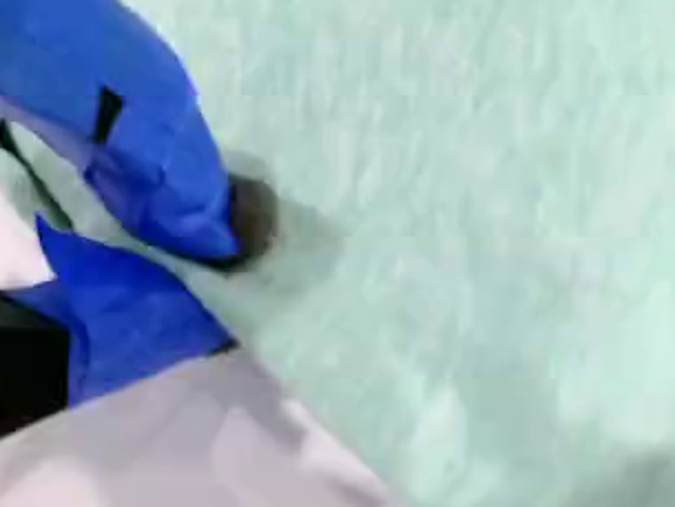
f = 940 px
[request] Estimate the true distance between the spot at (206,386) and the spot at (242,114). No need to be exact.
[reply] approx. 5 cm
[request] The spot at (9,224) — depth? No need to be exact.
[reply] approx. 17 cm
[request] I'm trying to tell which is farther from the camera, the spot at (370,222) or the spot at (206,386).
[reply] the spot at (206,386)
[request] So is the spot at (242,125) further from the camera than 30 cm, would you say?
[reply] no
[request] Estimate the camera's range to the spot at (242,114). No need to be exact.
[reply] approx. 14 cm
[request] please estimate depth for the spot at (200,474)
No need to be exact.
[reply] approx. 14 cm
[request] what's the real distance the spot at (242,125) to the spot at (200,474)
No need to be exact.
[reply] approx. 6 cm
